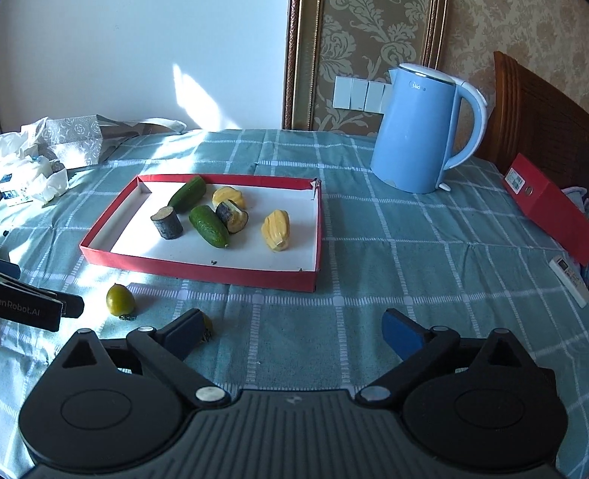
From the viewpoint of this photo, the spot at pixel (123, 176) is 48.8 cm away.
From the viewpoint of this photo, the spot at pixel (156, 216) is 34.8 cm away.
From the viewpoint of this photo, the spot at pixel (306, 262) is 34.6 cm away.
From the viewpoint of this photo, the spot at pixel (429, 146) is 44.5 cm away.
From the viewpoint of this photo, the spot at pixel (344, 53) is 59.3 cm away.
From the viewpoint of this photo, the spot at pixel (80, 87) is 63.9 cm away.
